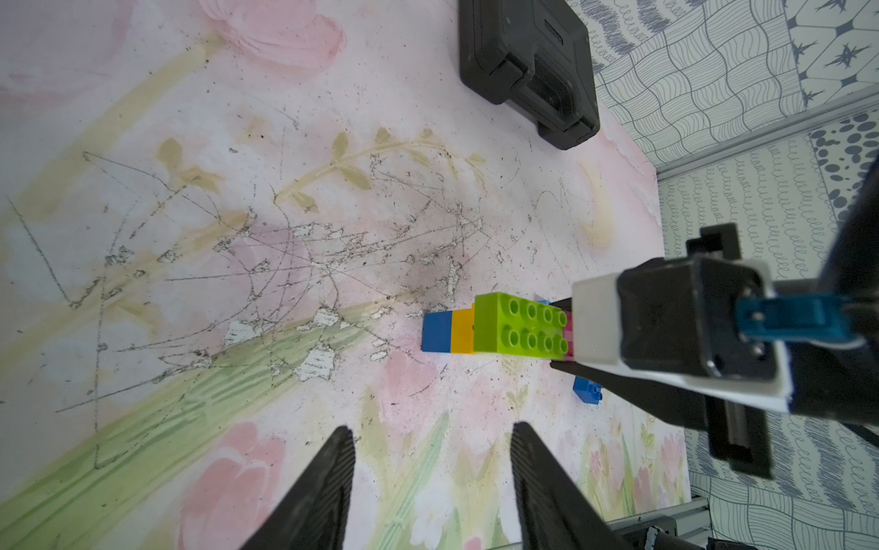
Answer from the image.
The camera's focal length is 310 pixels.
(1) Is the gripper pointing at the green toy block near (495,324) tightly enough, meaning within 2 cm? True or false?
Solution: false
